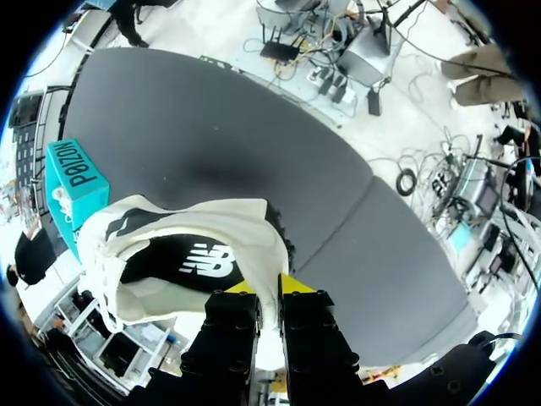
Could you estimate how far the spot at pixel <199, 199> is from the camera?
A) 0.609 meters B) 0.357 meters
B
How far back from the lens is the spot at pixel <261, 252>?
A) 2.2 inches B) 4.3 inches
B
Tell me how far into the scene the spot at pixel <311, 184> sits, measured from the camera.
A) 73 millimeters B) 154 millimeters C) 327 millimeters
C
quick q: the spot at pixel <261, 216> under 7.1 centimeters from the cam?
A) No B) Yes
A
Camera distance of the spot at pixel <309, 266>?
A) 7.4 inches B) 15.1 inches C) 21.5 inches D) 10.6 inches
B
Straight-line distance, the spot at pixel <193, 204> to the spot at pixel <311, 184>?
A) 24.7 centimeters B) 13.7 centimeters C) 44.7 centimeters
A
